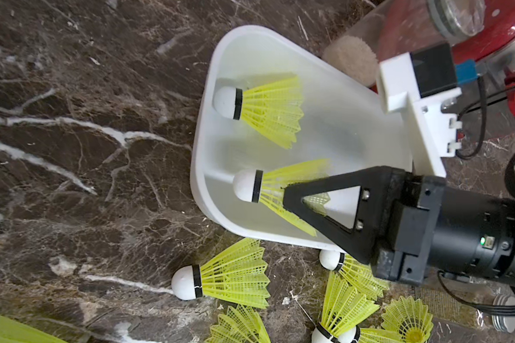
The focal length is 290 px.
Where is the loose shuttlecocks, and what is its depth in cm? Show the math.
Pixel: (228, 276)
Endpoints: (186, 266), (264, 274)
Span in pixels = √((264 - 186)² + (274 - 266)²) = 78 px
Physical span ≈ 6.7 cm
Depth = focal length · physical span / span in pixels = 290 · 6.7 / 78 = 24.9 cm
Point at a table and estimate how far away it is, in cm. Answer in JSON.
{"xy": [50, 179], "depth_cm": 21.4}
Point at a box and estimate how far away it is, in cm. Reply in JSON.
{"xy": [342, 133], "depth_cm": 36.9}
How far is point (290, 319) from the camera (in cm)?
32.5
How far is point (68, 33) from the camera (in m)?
0.223
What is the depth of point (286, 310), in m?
0.324
